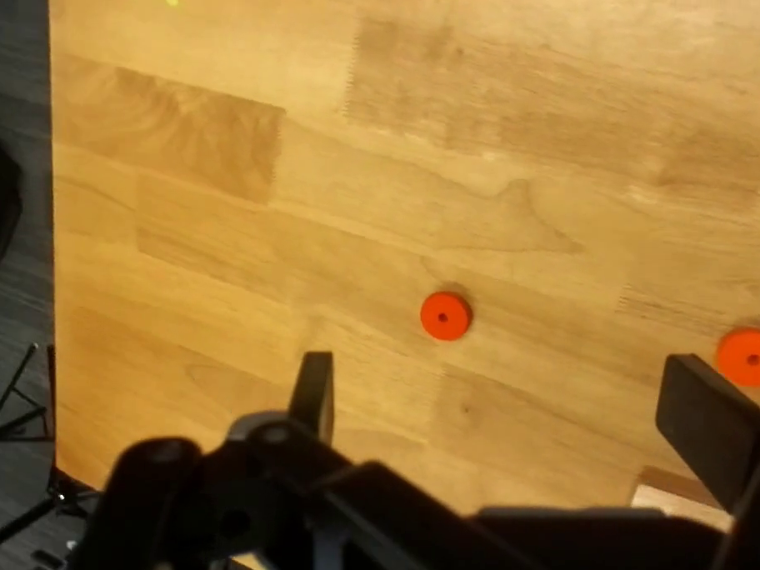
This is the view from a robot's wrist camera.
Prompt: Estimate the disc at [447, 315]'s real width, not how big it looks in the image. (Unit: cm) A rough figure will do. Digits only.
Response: 4

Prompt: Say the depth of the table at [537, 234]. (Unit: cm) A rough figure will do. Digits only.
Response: 41

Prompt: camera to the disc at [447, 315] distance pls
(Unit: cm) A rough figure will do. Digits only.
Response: 44

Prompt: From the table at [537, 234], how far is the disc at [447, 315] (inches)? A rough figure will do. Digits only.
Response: 3

